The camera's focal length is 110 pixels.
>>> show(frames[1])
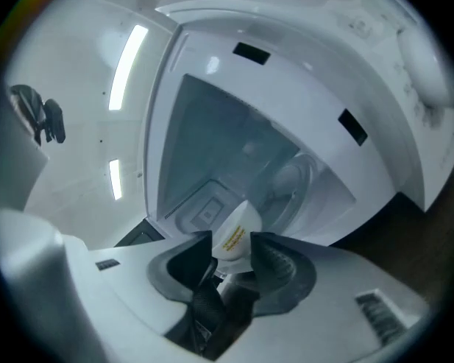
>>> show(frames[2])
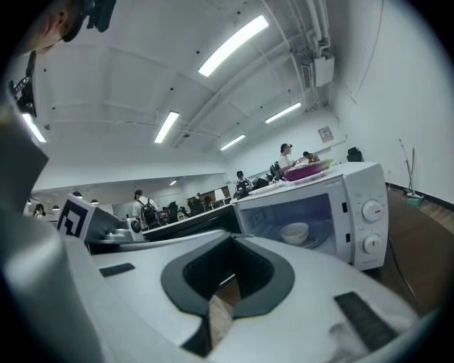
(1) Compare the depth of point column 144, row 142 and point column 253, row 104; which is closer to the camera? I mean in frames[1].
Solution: point column 253, row 104
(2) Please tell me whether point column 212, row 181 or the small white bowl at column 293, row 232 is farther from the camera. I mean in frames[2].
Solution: point column 212, row 181
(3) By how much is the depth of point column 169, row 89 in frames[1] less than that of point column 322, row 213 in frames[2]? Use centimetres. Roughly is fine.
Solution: 33 cm
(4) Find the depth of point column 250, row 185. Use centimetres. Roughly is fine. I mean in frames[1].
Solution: 40 cm
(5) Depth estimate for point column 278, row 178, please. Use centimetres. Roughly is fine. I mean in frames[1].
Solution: 26 cm
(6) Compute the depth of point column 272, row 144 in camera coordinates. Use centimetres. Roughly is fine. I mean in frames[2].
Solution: 418 cm
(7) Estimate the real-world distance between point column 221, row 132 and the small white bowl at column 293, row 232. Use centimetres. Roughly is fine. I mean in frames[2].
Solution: 439 cm
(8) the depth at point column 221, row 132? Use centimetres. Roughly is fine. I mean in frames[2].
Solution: 414 cm
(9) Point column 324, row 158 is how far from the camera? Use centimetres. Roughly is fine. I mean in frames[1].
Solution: 6 cm
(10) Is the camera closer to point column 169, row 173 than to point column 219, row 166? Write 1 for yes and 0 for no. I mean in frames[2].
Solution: 1
